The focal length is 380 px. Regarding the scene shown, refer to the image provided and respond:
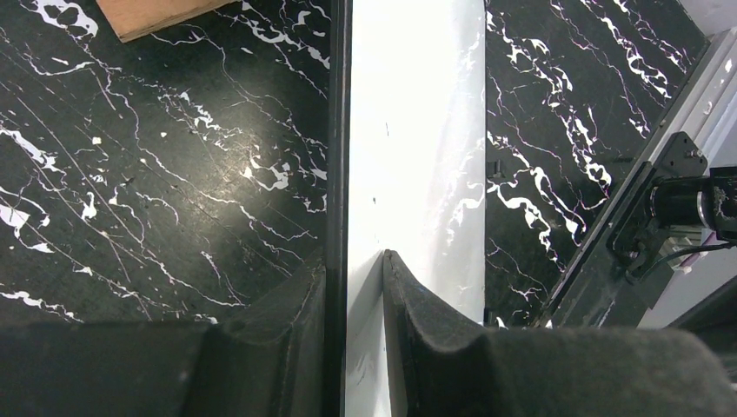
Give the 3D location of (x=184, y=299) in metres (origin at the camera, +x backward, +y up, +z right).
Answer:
(-0.313, -0.073, -0.148)

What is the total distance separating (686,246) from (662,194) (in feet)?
0.30

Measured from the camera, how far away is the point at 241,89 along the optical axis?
0.33 meters

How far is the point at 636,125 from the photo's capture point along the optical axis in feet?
1.56

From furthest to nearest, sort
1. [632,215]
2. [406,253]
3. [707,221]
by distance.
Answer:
[632,215] > [707,221] > [406,253]

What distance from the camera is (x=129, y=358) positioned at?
0.03m

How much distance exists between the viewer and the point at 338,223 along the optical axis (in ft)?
0.38

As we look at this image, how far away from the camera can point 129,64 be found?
300mm

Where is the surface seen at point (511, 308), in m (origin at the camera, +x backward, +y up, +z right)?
(-0.415, -0.107, 0.166)

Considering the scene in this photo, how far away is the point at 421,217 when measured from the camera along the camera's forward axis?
17.2 cm

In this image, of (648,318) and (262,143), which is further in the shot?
(648,318)

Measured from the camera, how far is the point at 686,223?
0.44 metres

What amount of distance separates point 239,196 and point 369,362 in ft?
0.76

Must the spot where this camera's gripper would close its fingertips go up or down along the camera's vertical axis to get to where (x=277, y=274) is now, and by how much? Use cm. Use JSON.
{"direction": "down", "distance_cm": 3.8}

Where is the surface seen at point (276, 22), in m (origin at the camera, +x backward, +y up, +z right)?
(-0.336, 0.171, -0.076)

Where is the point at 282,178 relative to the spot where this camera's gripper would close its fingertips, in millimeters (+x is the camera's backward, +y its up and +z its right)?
(-188, 48, -68)

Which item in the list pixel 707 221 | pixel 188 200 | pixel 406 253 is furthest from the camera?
pixel 707 221

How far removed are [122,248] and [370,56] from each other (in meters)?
0.27

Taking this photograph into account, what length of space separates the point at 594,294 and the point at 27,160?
579 mm

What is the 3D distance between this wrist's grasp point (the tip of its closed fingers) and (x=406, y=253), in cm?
2.4

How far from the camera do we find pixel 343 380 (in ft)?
0.38

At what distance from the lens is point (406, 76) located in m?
0.16

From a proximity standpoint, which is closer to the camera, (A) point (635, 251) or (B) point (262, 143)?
(B) point (262, 143)

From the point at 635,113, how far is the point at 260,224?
48.3 cm

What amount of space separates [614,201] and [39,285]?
59.2cm

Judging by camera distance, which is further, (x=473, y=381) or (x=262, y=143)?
(x=262, y=143)

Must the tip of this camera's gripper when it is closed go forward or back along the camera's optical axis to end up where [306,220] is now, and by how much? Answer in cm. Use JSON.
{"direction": "forward", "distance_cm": 19.5}
